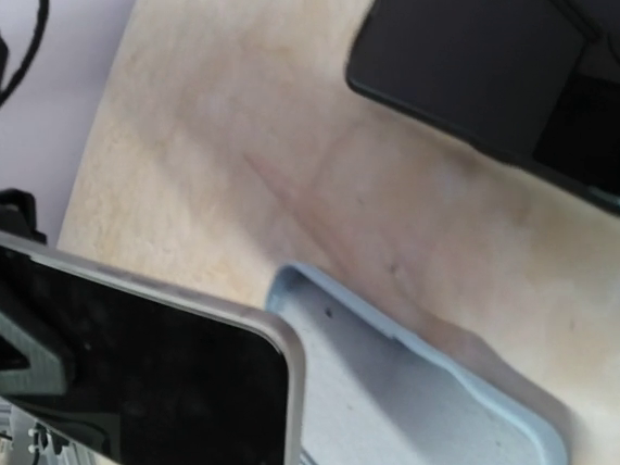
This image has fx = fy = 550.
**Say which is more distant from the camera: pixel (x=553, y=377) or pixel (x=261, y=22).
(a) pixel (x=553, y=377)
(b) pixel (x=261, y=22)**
(b)

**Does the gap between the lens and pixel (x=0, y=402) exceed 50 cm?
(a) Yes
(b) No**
(a)

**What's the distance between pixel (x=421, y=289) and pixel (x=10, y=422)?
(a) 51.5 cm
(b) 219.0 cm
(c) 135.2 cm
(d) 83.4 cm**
(d)

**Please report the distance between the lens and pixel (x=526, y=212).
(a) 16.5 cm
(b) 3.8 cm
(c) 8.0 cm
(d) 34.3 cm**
(a)

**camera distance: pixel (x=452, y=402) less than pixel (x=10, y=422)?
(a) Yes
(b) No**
(a)

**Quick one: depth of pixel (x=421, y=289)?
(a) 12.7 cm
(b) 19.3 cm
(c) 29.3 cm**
(b)

